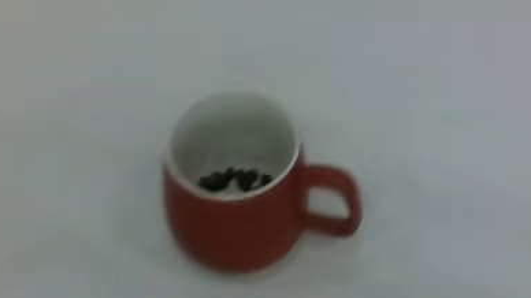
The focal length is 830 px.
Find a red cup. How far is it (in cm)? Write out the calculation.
Location: (233, 215)
Edges: (219, 94), (282, 256)
Apparent span = √((282 − 219)² + (256 − 94)²) = 174 px
Physical span ≈ 10.8 cm
Depth = focal length × physical span / apparent span = 830 × 10.8 / 174 = 51.5 cm
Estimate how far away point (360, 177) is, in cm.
56.9
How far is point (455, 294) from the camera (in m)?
0.52
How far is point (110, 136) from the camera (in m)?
0.60
